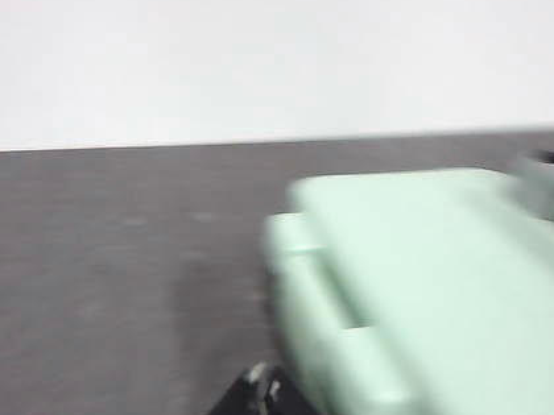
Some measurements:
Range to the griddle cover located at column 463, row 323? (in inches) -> 10.8 in.
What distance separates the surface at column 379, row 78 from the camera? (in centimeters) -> 75.5 cm.
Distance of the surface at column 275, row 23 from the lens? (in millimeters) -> 697 mm.
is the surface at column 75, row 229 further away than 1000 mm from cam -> No.
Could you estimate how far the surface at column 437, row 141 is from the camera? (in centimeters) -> 76.4 cm.
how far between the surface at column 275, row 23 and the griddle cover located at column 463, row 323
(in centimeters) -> 50.5 cm.
